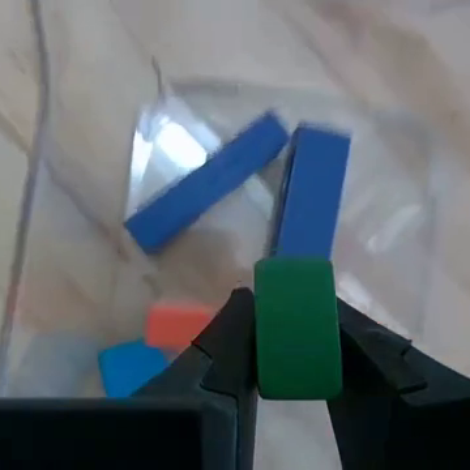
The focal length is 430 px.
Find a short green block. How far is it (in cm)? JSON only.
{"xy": [295, 325], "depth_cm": 7.9}
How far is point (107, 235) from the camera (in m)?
0.190
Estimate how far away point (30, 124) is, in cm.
18.8
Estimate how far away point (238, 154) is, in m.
0.169
